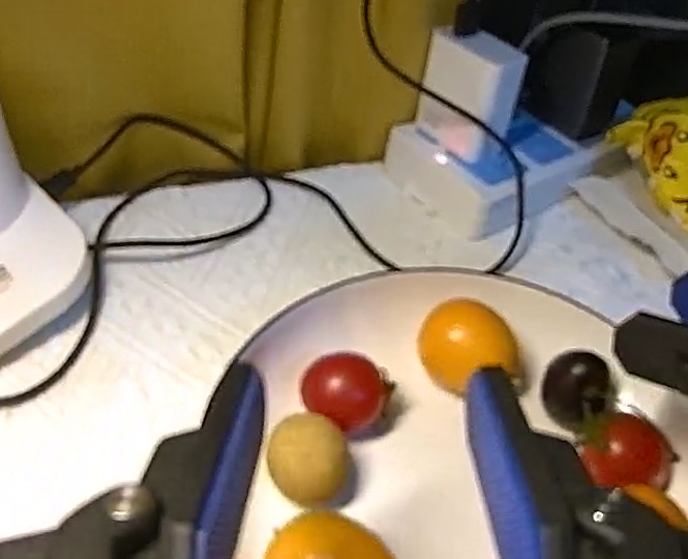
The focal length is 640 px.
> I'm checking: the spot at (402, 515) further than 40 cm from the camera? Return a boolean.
false
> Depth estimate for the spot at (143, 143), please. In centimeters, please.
about 29.7 cm
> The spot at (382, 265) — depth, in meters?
about 0.289 m
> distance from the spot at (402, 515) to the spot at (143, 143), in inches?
about 8.3 in
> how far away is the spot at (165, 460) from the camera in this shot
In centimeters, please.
about 9.3 cm
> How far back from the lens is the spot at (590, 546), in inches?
about 3.0 in
